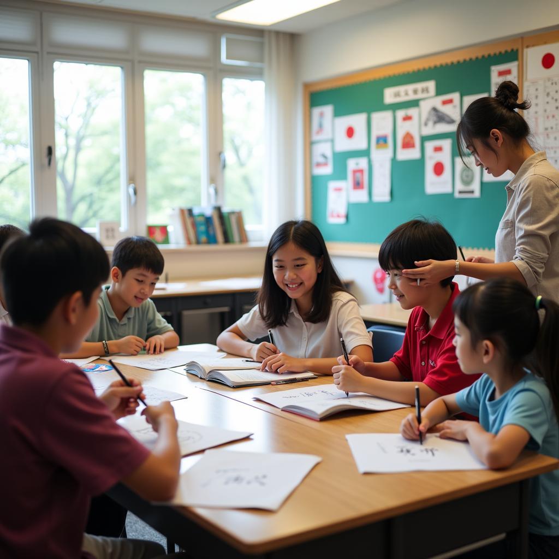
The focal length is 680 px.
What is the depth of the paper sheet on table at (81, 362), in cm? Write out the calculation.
Edges: (62, 359), (99, 357)
Physical size ≈ 13.0 cm
Apparent size = √((99 − 62)² + (359 − 357)²) = 37 px
Distance = focal length × physical size / apparent size = 680 × 13.0 / 37 = 238.9 cm
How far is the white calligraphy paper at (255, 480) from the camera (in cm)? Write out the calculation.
Edges: (172, 503), (320, 458)
Physical size ≈ 27.9 cm
Apparent size = √((320 − 172)² + (503 − 458)²) = 155 px
Distance = focal length × physical size / apparent size = 680 × 27.9 / 155 = 122.4 cm
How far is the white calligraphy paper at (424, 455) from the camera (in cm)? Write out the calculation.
Edges: (351, 453), (473, 454)
Physical size ≈ 24.5 cm
Apparent size = √((473 − 351)² + (454 − 453)²) = 122 px
Distance = focal length × physical size / apparent size = 680 × 24.5 / 122 = 136.6 cm
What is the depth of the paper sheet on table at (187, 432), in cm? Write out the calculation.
Edges: (120, 419), (242, 440)
Physical size ≈ 27.2 cm
Apparent size = √((242 − 120)² + (440 − 419)²) = 124 px
Distance = focal length × physical size / apparent size = 680 × 27.2 / 124 = 149.2 cm
